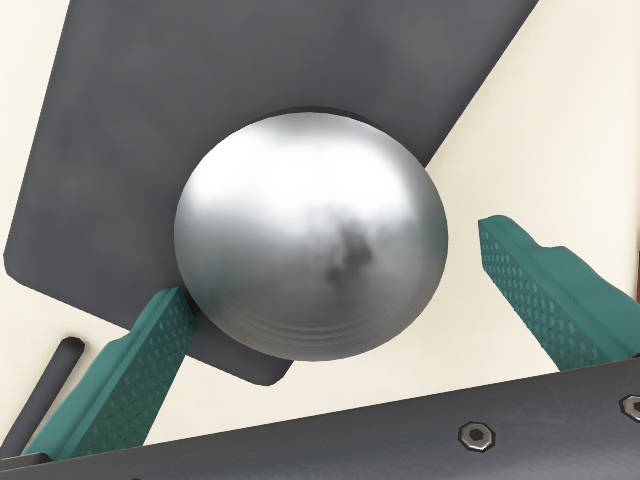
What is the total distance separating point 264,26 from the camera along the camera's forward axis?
12.3 centimetres

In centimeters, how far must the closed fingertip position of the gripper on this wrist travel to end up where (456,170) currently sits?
12.1

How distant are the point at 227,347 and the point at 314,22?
0.420 feet

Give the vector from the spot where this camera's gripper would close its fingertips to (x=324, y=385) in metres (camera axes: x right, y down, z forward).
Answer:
(0.000, 0.093, 0.146)

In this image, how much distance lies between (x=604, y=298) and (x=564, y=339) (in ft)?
0.041

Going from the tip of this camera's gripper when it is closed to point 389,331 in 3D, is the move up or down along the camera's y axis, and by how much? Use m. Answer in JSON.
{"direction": "down", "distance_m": 0.018}

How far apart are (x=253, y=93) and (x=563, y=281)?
0.341ft

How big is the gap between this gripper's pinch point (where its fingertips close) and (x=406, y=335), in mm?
148

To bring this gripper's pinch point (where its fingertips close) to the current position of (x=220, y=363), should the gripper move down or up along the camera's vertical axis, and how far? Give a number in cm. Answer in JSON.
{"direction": "down", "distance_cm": 4.0}

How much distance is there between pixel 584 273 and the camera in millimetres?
99

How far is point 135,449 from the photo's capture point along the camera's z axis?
67 millimetres

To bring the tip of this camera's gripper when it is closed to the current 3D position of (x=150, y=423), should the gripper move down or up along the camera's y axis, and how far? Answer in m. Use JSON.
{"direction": "down", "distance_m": 0.039}

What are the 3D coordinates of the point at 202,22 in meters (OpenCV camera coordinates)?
(-0.036, -0.066, 0.123)

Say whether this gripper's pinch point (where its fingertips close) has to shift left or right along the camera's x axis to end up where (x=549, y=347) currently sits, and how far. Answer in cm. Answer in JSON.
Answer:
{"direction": "right", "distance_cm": 5.4}

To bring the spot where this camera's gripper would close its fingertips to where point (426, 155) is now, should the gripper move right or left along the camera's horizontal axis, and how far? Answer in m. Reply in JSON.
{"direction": "right", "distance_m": 0.034}

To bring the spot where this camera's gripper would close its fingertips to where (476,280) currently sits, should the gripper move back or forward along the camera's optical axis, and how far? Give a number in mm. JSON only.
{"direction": "forward", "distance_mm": 108}

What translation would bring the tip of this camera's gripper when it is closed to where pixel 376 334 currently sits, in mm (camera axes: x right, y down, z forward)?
(16, 19, -11)

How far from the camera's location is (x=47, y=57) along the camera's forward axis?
0.692ft

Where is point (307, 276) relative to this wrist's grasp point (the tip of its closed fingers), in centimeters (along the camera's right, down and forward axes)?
(-0.7, -0.2, -2.1)

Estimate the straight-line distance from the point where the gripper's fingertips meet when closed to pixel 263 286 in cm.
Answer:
2.9
